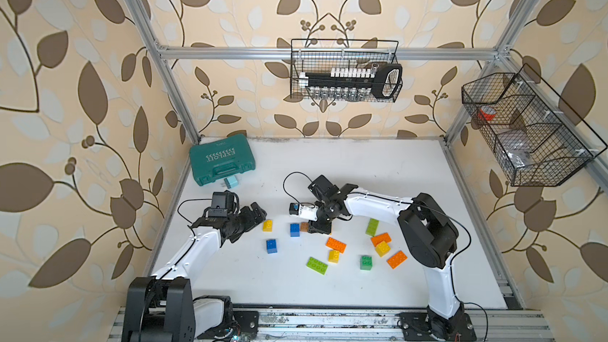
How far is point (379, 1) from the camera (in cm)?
82.6
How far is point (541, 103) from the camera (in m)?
0.739
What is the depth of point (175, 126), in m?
1.114
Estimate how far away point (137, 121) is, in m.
0.853
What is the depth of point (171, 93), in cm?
104.4
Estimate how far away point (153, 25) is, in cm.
87.7
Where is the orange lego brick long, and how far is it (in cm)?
(332, 242), 90.3 cm
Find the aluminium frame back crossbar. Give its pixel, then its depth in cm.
(165, 52), 92.7 cm
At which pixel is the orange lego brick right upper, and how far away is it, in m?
(378, 239), 0.913 m
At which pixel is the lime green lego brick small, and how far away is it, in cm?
(371, 229), 93.6 cm
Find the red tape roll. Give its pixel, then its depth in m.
(486, 112), 0.893 m
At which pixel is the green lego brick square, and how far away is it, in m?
(366, 261), 0.844 m
